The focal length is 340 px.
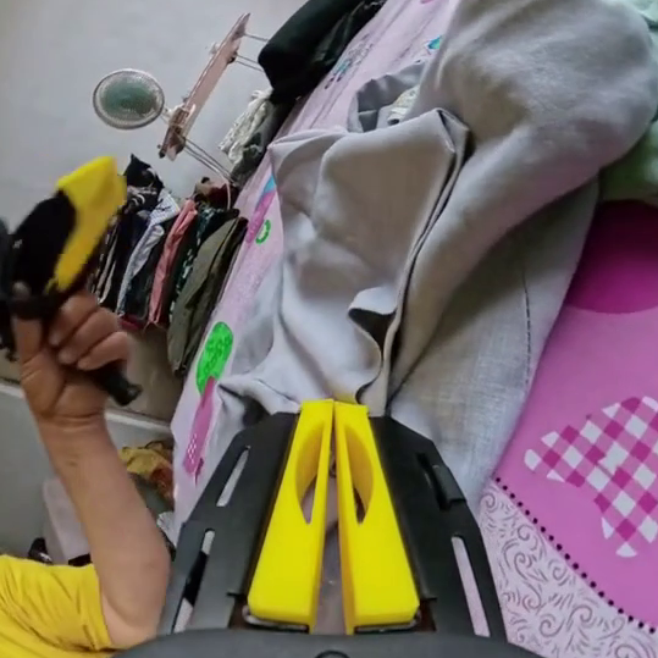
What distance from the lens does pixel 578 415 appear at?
8.0 cm

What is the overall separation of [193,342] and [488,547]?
2.202 feet

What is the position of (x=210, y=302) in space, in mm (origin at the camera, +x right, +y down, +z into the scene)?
(-236, -60, 672)

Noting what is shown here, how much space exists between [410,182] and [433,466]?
0.11 metres

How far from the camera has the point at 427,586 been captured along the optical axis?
0.05 metres

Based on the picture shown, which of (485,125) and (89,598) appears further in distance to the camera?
(89,598)

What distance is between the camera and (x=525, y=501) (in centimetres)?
8.2

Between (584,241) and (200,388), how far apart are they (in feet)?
1.62

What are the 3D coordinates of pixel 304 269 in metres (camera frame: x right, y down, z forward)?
(-0.015, -0.038, 0.218)

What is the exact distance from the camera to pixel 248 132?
1.04 m

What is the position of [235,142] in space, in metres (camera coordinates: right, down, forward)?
(-0.308, -0.643, 1.077)

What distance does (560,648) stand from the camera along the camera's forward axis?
50mm

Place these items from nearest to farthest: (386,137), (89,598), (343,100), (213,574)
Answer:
1. (213,574)
2. (386,137)
3. (89,598)
4. (343,100)

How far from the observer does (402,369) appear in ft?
0.43

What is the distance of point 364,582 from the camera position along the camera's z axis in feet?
0.18

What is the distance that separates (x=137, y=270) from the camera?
83.5 centimetres

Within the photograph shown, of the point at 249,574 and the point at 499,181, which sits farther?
the point at 499,181

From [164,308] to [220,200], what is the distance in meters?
0.51

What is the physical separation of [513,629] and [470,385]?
77mm

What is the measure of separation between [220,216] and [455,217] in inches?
35.78

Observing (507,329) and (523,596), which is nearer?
(523,596)

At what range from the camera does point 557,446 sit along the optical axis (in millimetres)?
82

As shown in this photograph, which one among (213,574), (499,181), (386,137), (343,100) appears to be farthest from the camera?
(343,100)
